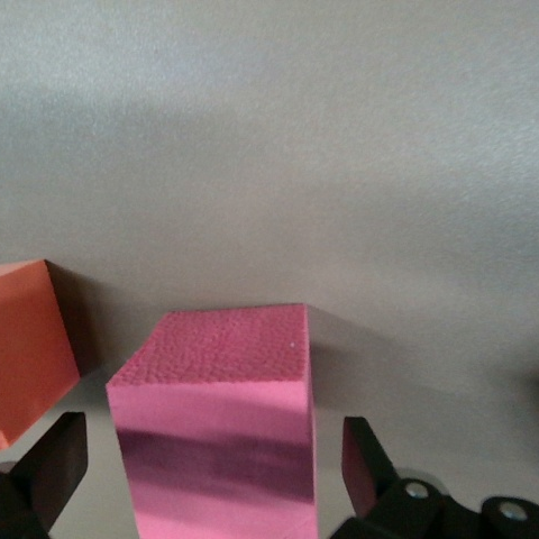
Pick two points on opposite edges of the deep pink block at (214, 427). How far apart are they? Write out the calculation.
True size ≈ 5.9 cm
Opposite edges: (117, 433), (312, 421)
Apparent size = √((312 − 117)² + (433 − 421)²) = 195 px
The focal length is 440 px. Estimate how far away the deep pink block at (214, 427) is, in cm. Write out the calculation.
Distance from the camera = focal length × true size / apparent size = 440 × 5.9 / 195 = 13.3 cm
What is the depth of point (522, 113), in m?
0.145
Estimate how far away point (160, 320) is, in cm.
17.9
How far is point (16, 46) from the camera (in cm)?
16.5
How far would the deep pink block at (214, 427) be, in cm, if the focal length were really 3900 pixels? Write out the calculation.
Distance from the camera = focal length × true size / apparent size = 3900 × 5.9 / 195 = 118.0 cm
